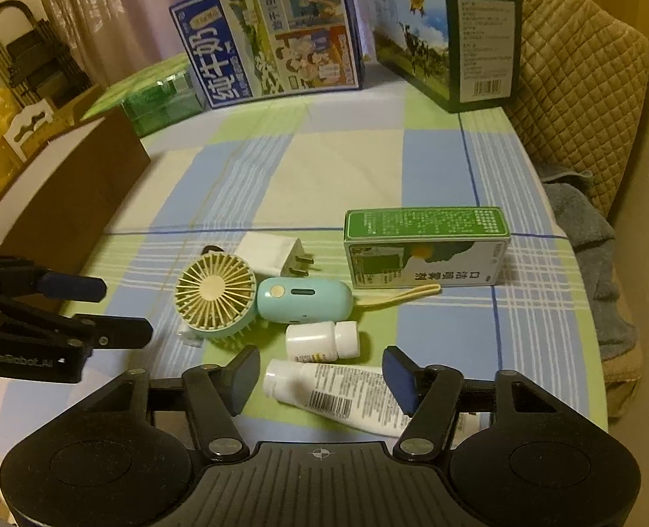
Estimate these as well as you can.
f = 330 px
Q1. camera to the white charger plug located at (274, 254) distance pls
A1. Estimated at 0.266 m.

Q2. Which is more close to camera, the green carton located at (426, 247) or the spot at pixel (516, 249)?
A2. It's the green carton located at (426, 247).

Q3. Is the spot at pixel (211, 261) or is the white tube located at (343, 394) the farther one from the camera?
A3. That would be the spot at pixel (211, 261).

